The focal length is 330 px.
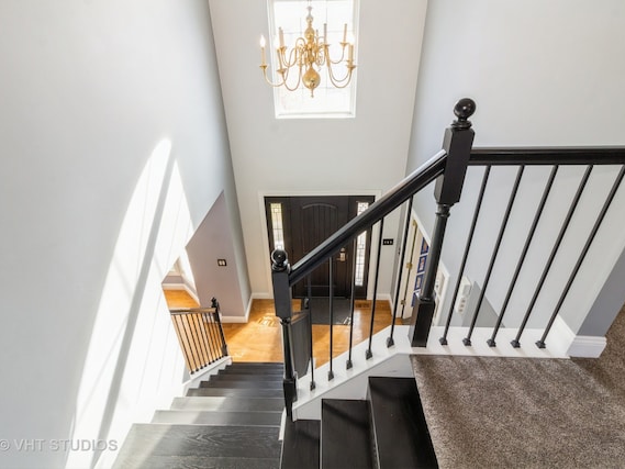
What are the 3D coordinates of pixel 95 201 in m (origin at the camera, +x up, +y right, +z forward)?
(0.19, -1.21, 1.86)

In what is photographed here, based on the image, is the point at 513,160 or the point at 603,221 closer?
the point at 513,160

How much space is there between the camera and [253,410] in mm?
2786

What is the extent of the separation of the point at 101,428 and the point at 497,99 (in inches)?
132

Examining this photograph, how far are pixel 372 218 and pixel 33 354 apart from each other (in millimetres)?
1562

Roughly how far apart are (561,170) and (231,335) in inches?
183

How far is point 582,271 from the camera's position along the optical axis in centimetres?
151

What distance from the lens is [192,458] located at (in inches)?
80.5

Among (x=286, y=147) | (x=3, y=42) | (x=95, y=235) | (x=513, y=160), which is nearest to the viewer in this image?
(x=513, y=160)

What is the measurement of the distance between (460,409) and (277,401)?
201 centimetres

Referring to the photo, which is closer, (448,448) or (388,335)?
(448,448)

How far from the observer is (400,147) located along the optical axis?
4.53 m

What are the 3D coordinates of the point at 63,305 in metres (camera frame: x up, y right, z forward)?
(-0.34, -1.21, 1.62)

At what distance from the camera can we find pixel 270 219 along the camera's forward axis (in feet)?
17.1

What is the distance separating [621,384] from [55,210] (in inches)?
104

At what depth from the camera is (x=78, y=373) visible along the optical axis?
173cm

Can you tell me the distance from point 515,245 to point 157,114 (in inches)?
109

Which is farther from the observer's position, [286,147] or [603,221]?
[286,147]

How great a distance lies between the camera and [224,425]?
95.5 inches

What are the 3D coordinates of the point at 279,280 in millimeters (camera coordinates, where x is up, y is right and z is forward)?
(-170, -121, 1237)

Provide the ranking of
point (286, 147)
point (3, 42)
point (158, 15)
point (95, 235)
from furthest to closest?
point (286, 147)
point (158, 15)
point (95, 235)
point (3, 42)

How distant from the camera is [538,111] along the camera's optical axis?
1973 millimetres

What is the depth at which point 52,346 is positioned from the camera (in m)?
1.55
